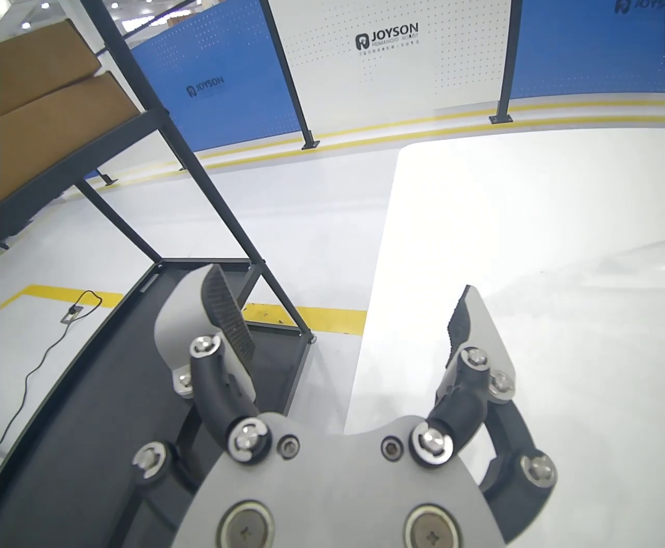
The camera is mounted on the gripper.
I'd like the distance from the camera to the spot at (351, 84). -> Approx. 1730 millimetres.
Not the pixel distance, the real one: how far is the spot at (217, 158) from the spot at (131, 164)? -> Approx. 1140 millimetres.
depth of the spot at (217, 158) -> Approx. 2380 millimetres.
